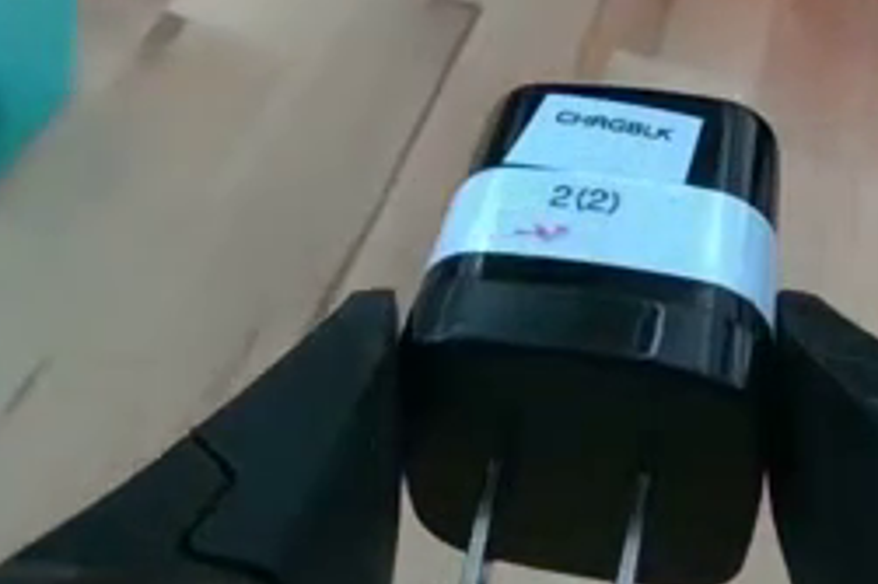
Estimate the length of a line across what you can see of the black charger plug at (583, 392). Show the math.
Actual size ≈ 4.6 cm
Opposite edges: (569, 575), (608, 90)
Size in pixels = √((608 - 569)² + (575 - 90)²) = 487 px
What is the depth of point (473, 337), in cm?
9.1
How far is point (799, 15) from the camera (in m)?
0.41
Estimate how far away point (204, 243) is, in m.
0.32
